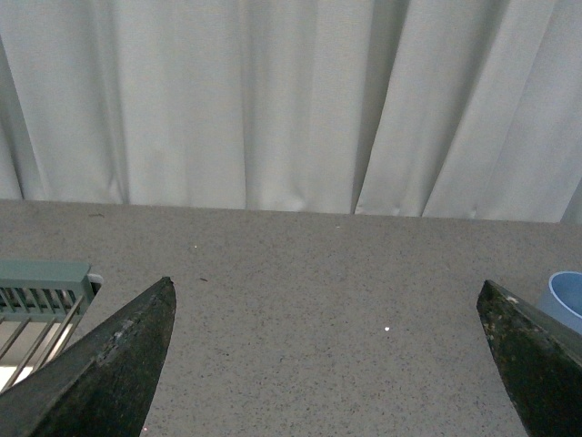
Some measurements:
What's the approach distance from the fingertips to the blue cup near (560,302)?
18.5 cm more.
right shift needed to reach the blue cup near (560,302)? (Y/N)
Y
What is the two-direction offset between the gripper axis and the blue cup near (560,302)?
Shift 25.2 cm to the right and 17.4 cm down.
